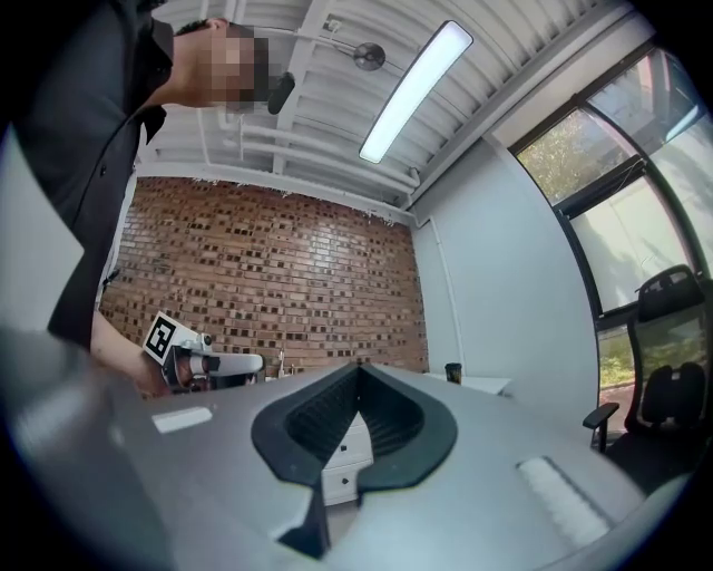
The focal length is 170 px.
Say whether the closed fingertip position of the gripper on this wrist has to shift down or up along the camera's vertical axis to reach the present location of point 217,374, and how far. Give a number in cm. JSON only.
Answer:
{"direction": "down", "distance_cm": 9.2}

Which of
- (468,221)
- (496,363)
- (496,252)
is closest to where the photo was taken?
(496,363)

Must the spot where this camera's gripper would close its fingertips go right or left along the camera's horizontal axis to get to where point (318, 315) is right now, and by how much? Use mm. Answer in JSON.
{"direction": "left", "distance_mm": 324}

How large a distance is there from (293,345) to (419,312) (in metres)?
1.223

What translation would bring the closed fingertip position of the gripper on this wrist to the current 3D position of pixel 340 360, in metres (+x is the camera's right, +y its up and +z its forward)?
(-0.153, -0.546, 1.096)

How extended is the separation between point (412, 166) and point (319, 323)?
195.0 centimetres

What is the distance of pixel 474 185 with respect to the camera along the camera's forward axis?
1.239 m

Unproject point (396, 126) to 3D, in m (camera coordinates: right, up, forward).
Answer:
(0.248, 1.116, 0.953)

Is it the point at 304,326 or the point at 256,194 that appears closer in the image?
the point at 304,326

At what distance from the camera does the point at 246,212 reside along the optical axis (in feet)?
4.100

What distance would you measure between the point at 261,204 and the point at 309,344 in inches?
50.42

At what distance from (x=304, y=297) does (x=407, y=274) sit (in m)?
1.075

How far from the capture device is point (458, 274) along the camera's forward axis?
1.370m

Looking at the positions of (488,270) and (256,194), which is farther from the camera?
(256,194)

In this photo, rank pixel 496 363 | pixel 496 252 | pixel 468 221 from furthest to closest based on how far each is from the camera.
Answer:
pixel 468 221
pixel 496 252
pixel 496 363

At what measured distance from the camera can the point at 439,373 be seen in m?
1.382

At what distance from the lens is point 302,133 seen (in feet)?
4.295

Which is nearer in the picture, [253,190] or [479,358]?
[479,358]

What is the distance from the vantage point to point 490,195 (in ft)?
3.580

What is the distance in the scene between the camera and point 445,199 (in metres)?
1.557

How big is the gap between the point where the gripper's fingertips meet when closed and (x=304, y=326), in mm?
1182

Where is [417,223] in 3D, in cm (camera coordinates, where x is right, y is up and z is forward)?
(67.0, 69.7, 192.6)

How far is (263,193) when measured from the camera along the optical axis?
4.508 feet

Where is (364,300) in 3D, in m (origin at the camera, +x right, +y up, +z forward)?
(0.028, -0.166, 1.457)

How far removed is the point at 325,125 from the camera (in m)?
1.251

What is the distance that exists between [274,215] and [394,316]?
1424mm

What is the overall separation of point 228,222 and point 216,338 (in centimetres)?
92.2
